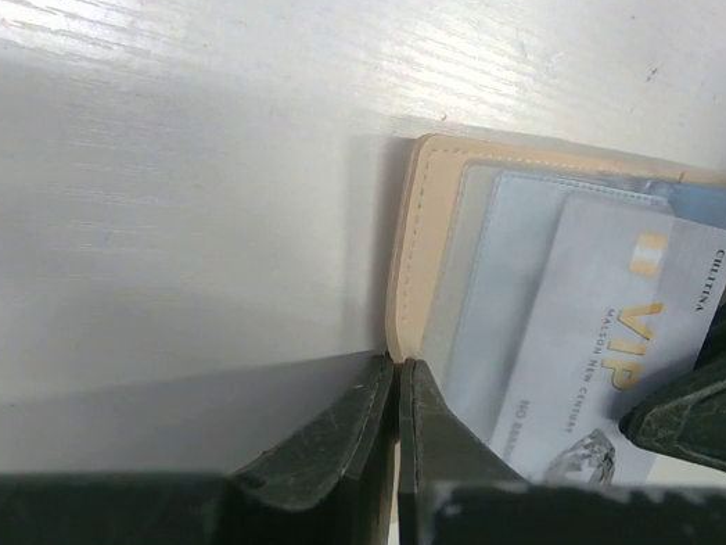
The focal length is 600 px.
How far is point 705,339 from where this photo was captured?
169 millimetres

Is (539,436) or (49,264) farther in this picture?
(539,436)

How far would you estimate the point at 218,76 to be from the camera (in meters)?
0.118

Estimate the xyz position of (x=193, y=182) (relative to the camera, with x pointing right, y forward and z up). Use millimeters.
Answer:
(-32, 120, 17)

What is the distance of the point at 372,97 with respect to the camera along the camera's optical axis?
13.4cm

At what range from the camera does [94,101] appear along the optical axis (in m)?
0.109

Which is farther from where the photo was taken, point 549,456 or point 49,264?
point 549,456

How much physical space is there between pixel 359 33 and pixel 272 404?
0.276 feet

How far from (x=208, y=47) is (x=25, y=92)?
0.102ft

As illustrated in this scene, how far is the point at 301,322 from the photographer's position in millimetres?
139

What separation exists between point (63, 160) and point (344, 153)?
5.4 centimetres

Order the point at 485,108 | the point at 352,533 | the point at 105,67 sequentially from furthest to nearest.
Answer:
the point at 485,108, the point at 105,67, the point at 352,533

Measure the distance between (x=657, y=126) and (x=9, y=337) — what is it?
0.182 meters

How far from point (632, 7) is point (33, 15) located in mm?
148

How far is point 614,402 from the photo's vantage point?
16.5 centimetres

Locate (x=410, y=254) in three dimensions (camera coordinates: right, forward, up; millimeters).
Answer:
(12, 142, 4)

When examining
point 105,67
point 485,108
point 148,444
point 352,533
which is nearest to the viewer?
point 352,533

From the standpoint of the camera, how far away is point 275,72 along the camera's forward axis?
123 mm

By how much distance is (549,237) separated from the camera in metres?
0.153

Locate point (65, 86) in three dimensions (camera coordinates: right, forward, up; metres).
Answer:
(-0.049, 0.106, 0.031)

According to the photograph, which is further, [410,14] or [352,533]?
[410,14]

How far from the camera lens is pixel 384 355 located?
5.71 inches

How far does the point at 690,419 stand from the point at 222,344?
0.123 metres
